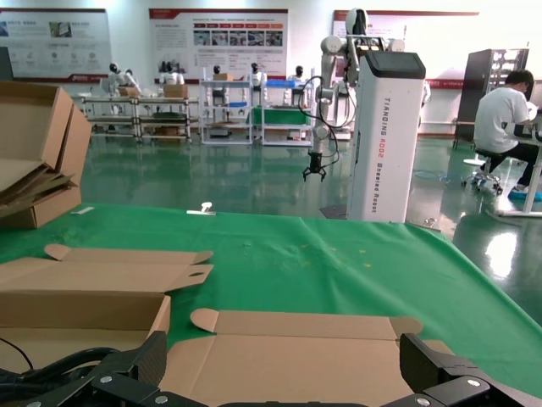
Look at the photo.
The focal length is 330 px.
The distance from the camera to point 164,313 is 0.39 m.
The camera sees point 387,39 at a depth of 1.80 m.
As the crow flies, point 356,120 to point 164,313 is 1.46 m.
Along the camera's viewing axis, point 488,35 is 5.13 m out.
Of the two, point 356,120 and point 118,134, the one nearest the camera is point 356,120.
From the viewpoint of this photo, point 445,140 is 5.65 m away.
